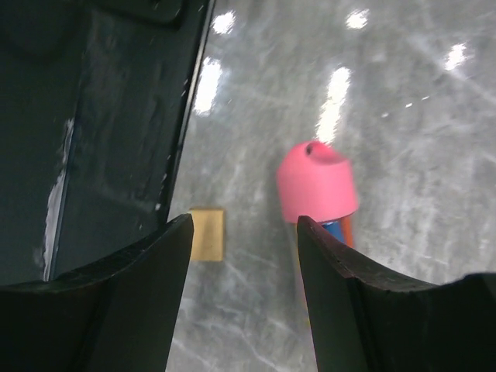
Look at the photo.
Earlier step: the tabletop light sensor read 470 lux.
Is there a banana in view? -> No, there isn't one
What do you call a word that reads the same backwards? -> A palindrome
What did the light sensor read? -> 470 lux
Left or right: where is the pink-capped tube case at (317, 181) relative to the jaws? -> right
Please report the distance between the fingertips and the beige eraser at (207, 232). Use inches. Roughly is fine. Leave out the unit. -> 2
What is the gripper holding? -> Nothing; it looks empty
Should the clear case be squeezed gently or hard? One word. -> Gently
